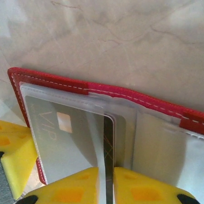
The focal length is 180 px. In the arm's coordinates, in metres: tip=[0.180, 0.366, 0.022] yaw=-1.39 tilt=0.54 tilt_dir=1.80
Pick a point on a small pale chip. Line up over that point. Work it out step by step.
Small pale chip: at (65, 122)
Spot straight below the gripper: (108, 172)
Gap right in the image ≈ -0.025 m
Gap up in the image ≈ 0.024 m
Image right, in the arm's axes = (cos(yaw), sin(yaw)) = (cos(-1.39), sin(-1.39)) = (0.180, -0.984)
Image up, in the arm's axes = (-sin(yaw), cos(yaw)) = (0.984, 0.180)
Move = gap right × image right + gap up × image up = -0.025 × (0.180, -0.984) + 0.024 × (0.984, 0.180) = (0.019, 0.029) m
Target = tip + move = (0.180, 0.366) + (0.019, 0.029) = (0.199, 0.395) m
Length of the move = √(0.019² + 0.029²) = 0.035 m
Lined up before moving (within 0.02 m)? 0.035 ≥ 0.02, so no
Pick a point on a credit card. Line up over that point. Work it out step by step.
Credit card: at (69, 140)
Spot straight below the gripper: (108, 172)
Gap right in the image ≈ -0.024 m
Gap up in the image ≈ 0.013 m
Image right, in the arm's axes = (cos(yaw), sin(yaw)) = (cos(-1.39), sin(-1.39)) = (0.180, -0.984)
Image up, in the arm's axes = (-sin(yaw), cos(yaw)) = (0.984, 0.180)
Move = gap right × image right + gap up × image up = -0.024 × (0.180, -0.984) + 0.013 × (0.984, 0.180) = (0.008, 0.026) m
Target = tip + move = (0.180, 0.366) + (0.008, 0.026) = (0.188, 0.392) m
Length of the move = √(0.008² + 0.026²) = 0.027 m
Lined up before moving (within 0.02 m)? 0.027 ≥ 0.02, so no
